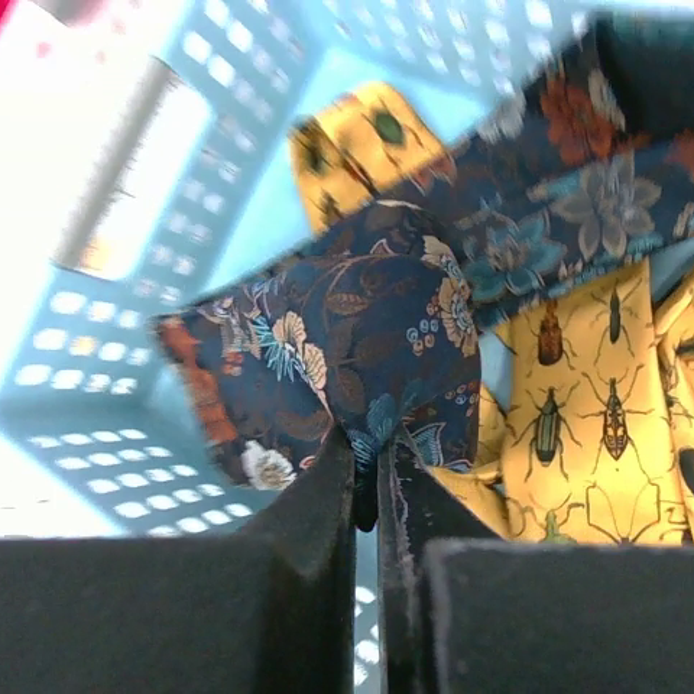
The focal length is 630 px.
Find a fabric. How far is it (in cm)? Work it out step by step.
Location: (362, 145)
Opposite edges: (298, 186), (414, 110)
Size in pixels = √((414 − 298)² + (186 − 110)²) = 139 px
Physical size ≈ 5.8 cm
Depth = focal length × physical size / size in pixels = 630 × 5.8 / 139 = 26.3 cm
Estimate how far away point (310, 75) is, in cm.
27.4
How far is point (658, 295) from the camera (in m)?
0.210
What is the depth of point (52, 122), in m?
0.259
